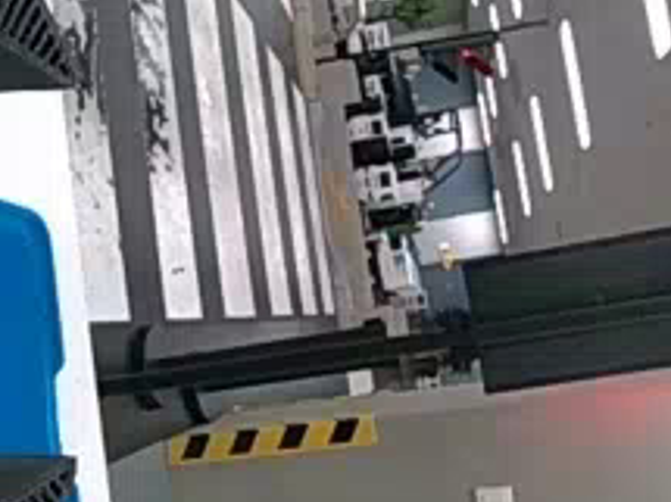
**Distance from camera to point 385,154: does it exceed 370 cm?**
Yes.

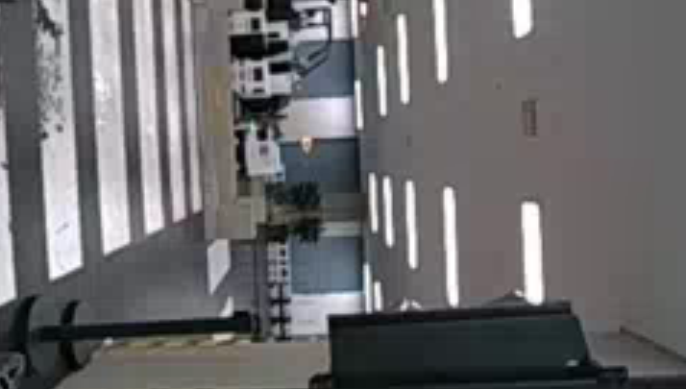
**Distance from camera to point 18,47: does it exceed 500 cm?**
No.

